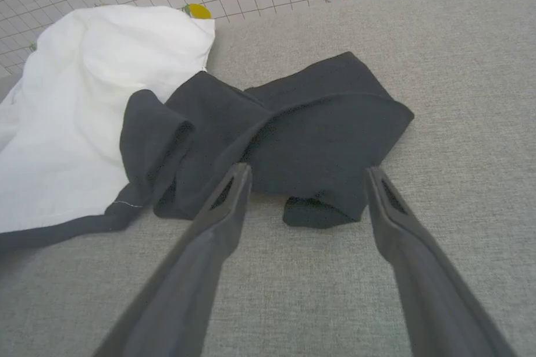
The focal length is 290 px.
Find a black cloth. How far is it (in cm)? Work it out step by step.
Pixel: (207, 134)
Edge pixels: (123, 125), (393, 144)
Size in pixels = √((393 − 123)² + (144 − 125)²) = 271 px
Actual size ≈ 18.1 cm
Depth = focal length × actual size ÷ size in pixels = 290 × 18.1 ÷ 271 = 19.4 cm
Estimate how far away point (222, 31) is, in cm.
34.3
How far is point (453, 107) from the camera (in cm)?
20.0
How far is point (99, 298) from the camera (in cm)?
16.8
